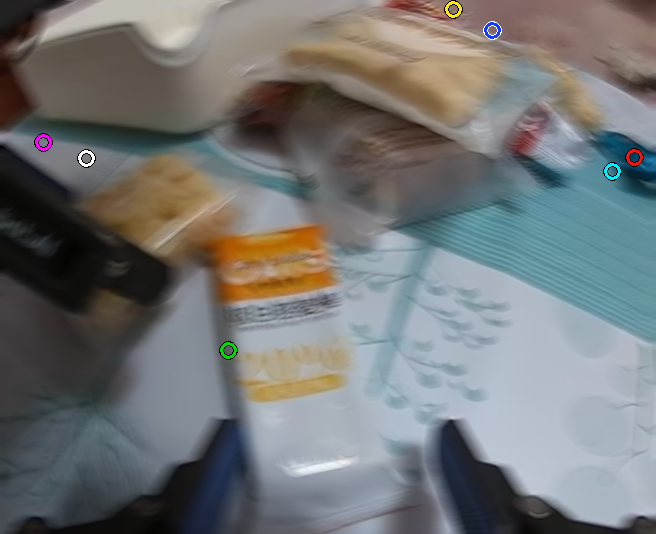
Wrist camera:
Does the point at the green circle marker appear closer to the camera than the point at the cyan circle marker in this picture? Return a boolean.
true

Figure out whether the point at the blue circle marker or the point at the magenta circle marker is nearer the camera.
That would be the point at the magenta circle marker.

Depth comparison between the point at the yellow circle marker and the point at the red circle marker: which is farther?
Looks like the point at the yellow circle marker.

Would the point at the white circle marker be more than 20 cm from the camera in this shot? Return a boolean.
true

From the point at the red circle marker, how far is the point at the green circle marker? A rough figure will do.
Close to 31 cm.

